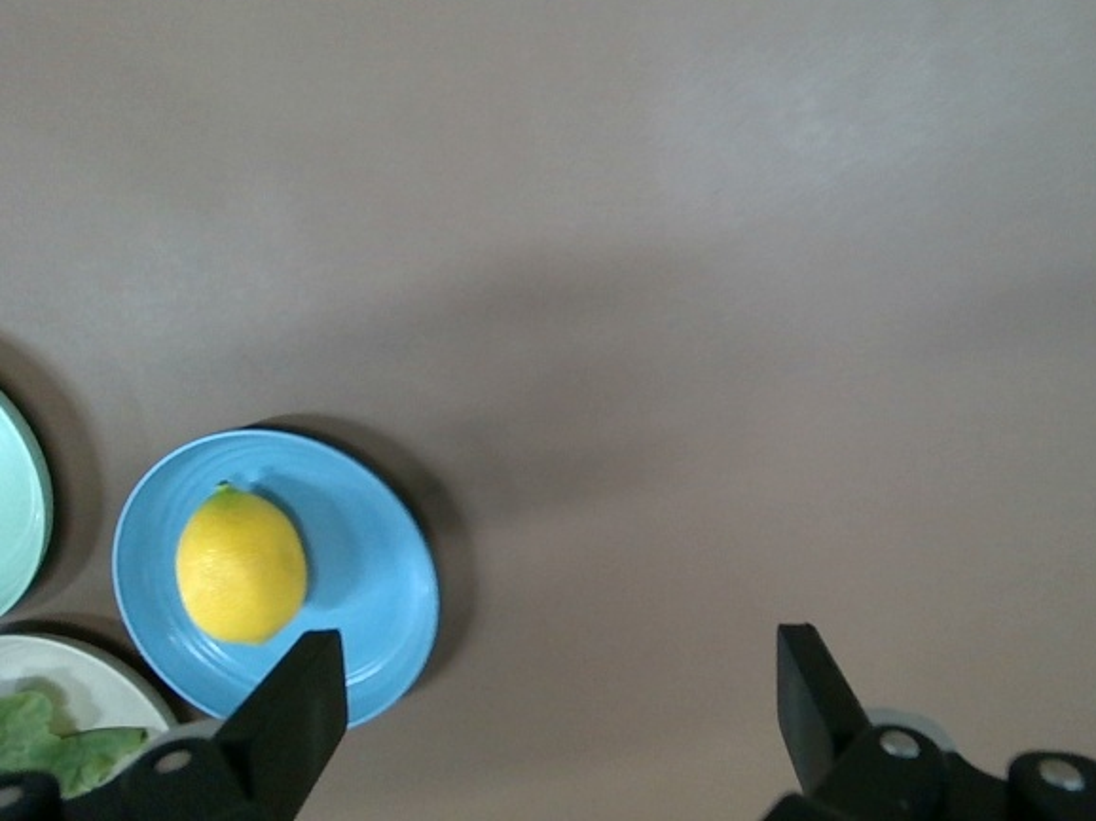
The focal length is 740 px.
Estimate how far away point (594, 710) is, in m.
0.46
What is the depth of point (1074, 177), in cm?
37.1
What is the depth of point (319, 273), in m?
0.41
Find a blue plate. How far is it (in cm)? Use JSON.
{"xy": [372, 583], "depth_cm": 44.2}
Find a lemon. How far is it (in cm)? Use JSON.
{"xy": [241, 565], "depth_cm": 39.6}
